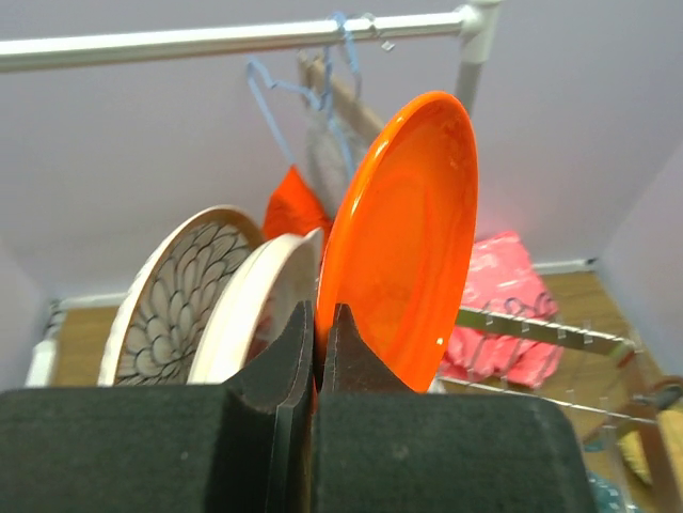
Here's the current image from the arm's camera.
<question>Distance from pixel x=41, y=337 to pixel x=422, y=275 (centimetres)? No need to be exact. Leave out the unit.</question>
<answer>82</answer>
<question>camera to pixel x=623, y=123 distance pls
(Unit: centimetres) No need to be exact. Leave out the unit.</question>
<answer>71</answer>
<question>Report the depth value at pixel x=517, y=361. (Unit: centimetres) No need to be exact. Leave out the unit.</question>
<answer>72</answer>
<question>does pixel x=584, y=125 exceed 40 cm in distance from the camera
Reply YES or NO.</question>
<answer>YES.</answer>
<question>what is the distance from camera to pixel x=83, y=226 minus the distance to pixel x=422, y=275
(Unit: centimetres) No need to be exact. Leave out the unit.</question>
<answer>48</answer>
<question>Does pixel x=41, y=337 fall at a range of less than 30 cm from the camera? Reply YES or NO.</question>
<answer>NO.</answer>
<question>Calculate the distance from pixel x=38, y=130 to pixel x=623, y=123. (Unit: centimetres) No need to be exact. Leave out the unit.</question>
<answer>92</answer>
